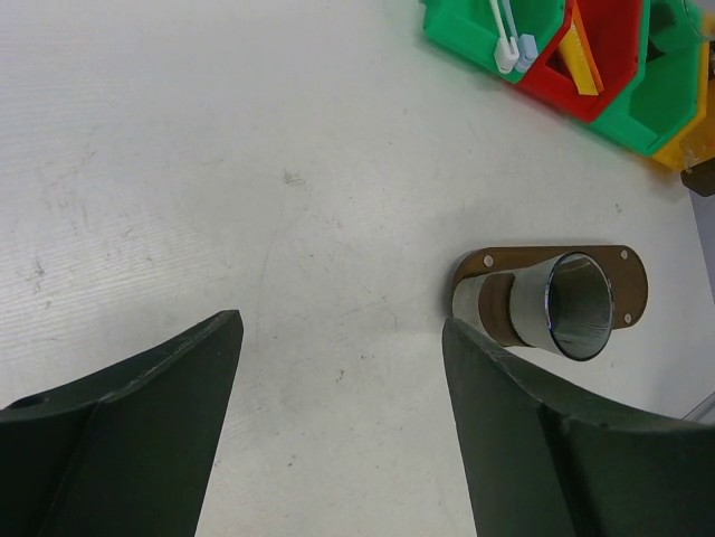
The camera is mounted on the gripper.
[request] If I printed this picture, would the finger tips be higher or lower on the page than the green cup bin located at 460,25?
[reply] lower
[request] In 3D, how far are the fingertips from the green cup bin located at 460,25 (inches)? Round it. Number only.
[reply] 15
